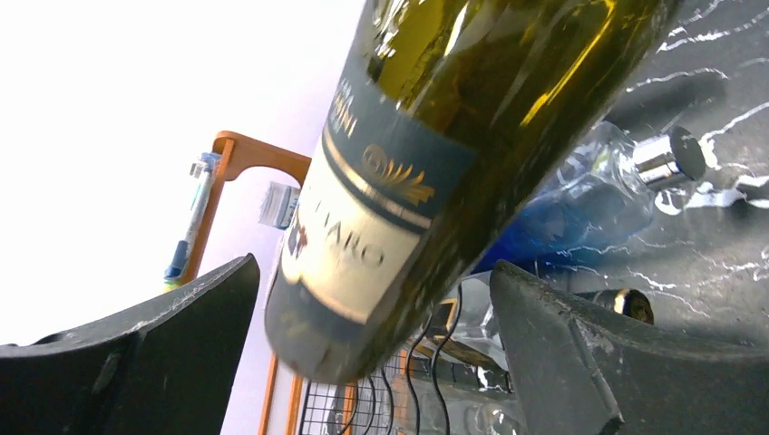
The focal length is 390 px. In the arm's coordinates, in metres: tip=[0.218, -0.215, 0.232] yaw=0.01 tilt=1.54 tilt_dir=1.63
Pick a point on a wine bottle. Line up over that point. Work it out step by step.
Wine bottle: at (481, 81)
Where the gripper would land: (371, 268)
Offset right in the image: about 0.081 m
Offset up in the image: about 0.005 m
Image right, in the arm's axes = (cos(yaw), sin(yaw)) = (cos(0.01), sin(0.01)) = (1.000, 0.010)
Image up, in the arm's axes = (-sin(yaw), cos(yaw)) = (-0.010, 1.000)
Move = offset right * image right + offset up * image up = 0.081 * (1.000, 0.010) + 0.005 * (-0.010, 1.000) = (0.081, 0.006) m
Goal = tip + move = (0.218, -0.215) + (0.081, 0.006) = (0.299, -0.209) m
Length of the move = sqrt(0.081^2 + 0.006^2) = 0.081 m
Lined up before moving (within 0.02 m)? 0.081 >= 0.02, so no
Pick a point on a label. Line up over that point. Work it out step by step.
Label: at (388, 168)
Where the gripper would land: (371, 268)
Offset right in the image: about 0.051 m
Offset up in the image: about -0.001 m
Image right, in the arm's axes = (cos(yaw), sin(yaw)) = (cos(0.01), sin(0.01)) = (1.000, 0.010)
Image up, in the arm's axes = (-sin(yaw), cos(yaw)) = (-0.010, 1.000)
Move = offset right * image right + offset up * image up = 0.051 * (1.000, 0.010) + (-0.001) * (-0.010, 1.000) = (0.051, 0.000) m
Goal = tip + move = (0.218, -0.215) + (0.051, 0.000) = (0.269, -0.215) m
Length of the move = sqrt(0.051^2 + 0.000^2) = 0.051 m
Lined up before moving (within 0.02 m)? 0.051 >= 0.02, so no
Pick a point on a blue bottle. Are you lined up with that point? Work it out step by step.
Blue bottle: at (588, 208)
Where the gripper would land: (371, 268)
Offset right in the image: about -0.001 m
Offset up in the image: about 0.092 m
Image right, in the arm's axes = (cos(yaw), sin(yaw)) = (cos(0.01), sin(0.01)) = (1.000, 0.010)
Image up, in the arm's axes = (-sin(yaw), cos(yaw)) = (-0.010, 1.000)
Move = offset right * image right + offset up * image up = -0.001 * (1.000, 0.010) + 0.092 * (-0.010, 1.000) = (-0.002, 0.092) m
Goal = tip + move = (0.218, -0.215) + (-0.002, 0.092) = (0.216, -0.123) m
Length of the move = sqrt((-0.002)^2 + 0.092^2) = 0.092 m
Lined up (within 0.02 m)? 0.092 >= 0.02, so no
